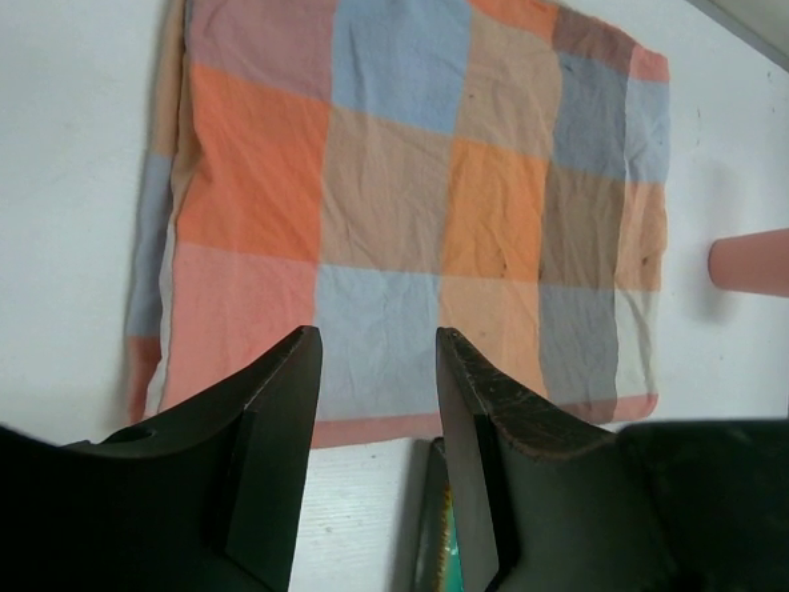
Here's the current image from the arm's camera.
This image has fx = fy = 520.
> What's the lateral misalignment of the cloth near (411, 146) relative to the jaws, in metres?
0.018 right
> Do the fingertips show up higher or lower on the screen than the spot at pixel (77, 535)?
higher
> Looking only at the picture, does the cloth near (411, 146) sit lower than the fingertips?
no
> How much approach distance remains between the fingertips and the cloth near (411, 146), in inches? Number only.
8.9
